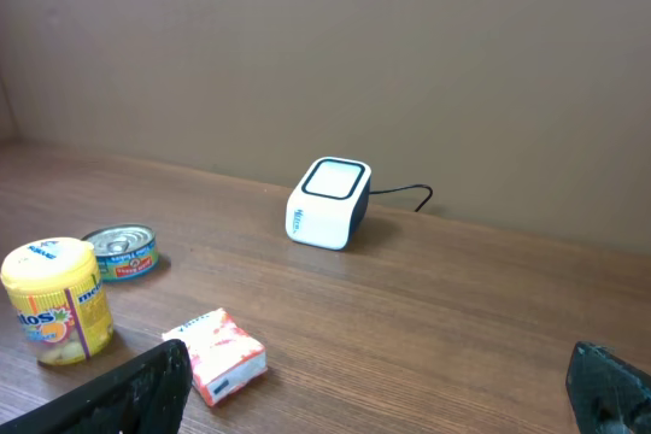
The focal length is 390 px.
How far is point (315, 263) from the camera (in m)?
0.483
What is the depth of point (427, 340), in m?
0.375
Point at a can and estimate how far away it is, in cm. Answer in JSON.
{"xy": [50, 270], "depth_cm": 29.0}
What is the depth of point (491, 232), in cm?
60.3
